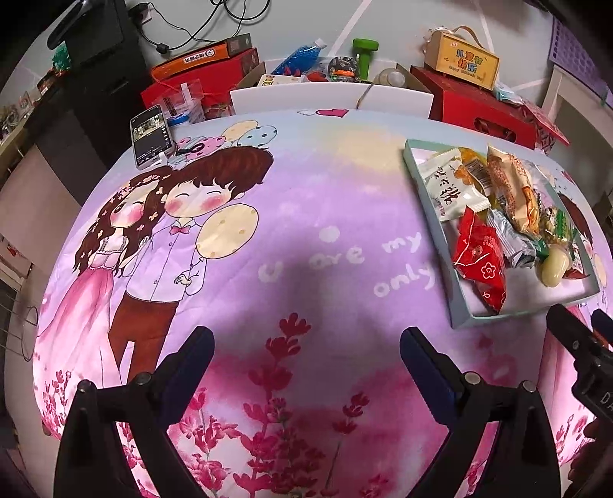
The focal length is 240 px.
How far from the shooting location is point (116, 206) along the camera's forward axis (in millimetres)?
264

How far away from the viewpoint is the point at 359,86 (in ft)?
1.112

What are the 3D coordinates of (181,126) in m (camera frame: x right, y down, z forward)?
(-0.280, -0.309, 0.411)

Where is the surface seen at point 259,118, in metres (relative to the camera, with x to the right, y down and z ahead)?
(-0.078, -0.246, 0.340)

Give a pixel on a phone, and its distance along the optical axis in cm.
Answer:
(149,136), 31.6 cm

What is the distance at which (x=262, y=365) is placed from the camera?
0.531 feet

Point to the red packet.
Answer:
(481, 264)

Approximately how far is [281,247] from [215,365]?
0.383 ft

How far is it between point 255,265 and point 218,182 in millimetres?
132

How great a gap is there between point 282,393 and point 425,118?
478 millimetres

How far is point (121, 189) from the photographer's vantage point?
28.1cm

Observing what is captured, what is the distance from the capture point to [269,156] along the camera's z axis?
28.2 cm

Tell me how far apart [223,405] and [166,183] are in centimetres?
28.0

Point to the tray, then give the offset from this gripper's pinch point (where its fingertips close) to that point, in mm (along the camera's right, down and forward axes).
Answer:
(452, 291), offset (118, -13, 31)

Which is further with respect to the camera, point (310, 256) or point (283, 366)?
point (310, 256)

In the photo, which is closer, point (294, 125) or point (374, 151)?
point (374, 151)

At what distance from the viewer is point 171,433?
0.432 feet

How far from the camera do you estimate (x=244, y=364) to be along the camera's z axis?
0.533ft

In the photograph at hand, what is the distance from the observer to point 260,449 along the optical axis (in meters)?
0.128

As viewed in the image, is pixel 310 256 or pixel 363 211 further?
pixel 363 211
